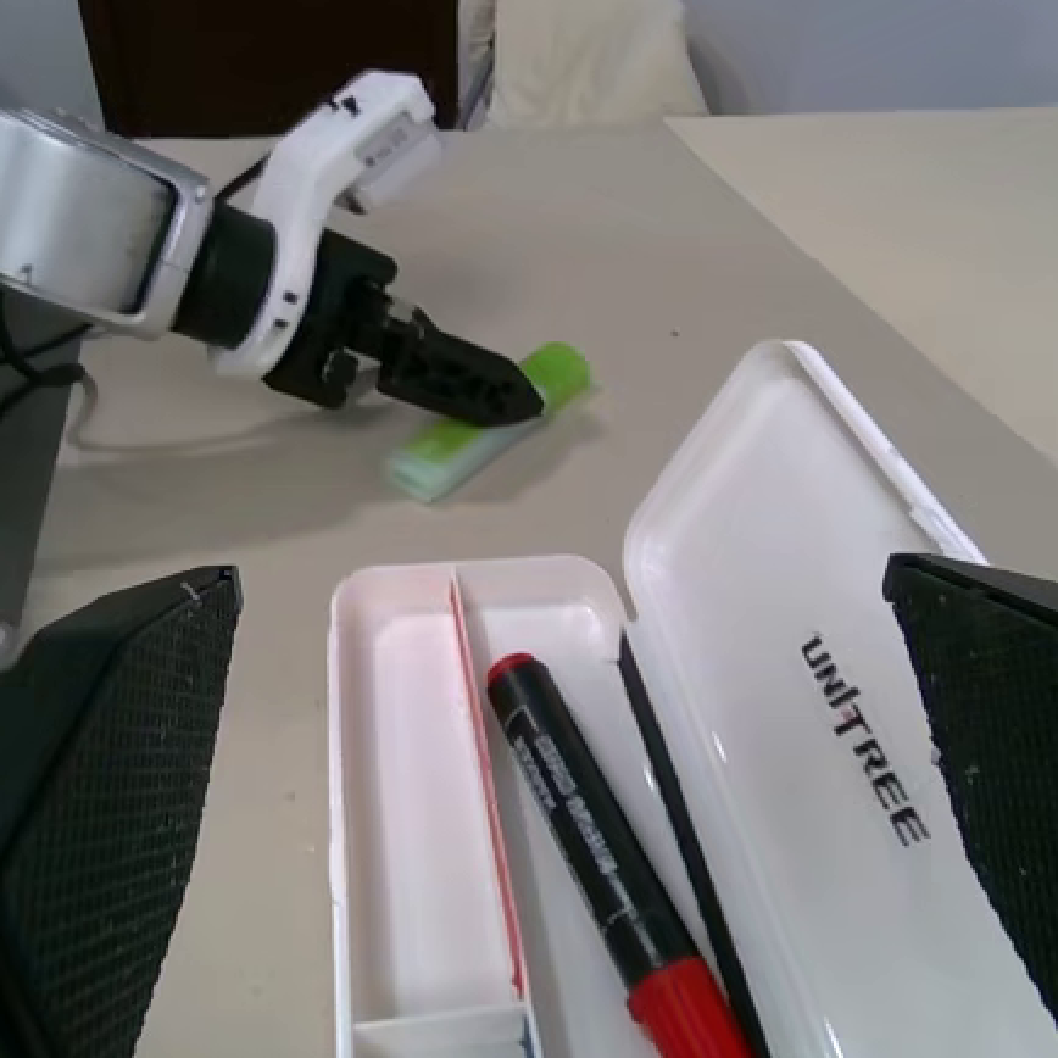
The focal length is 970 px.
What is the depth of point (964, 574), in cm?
9.2
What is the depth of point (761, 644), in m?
0.232
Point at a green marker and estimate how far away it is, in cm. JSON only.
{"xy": [449, 447], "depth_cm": 36.1}
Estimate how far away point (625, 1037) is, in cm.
20.5
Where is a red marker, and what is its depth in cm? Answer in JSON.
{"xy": [678, 1005], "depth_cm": 19.3}
